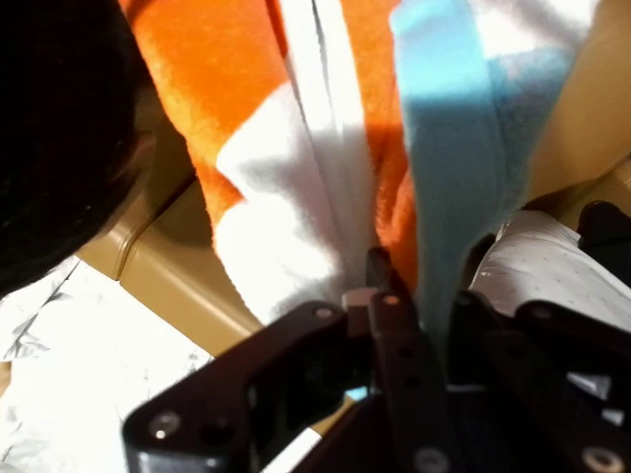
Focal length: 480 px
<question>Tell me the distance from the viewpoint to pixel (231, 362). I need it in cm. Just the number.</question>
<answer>10.2</answer>
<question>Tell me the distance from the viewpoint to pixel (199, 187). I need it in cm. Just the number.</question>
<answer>83.6</answer>
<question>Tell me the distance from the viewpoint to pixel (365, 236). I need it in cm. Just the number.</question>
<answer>16.7</answer>
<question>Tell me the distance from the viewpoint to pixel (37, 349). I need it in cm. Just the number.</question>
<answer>122.1</answer>
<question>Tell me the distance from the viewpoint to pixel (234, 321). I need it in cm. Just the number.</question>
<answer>78.8</answer>
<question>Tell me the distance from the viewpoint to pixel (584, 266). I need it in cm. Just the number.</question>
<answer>77.5</answer>
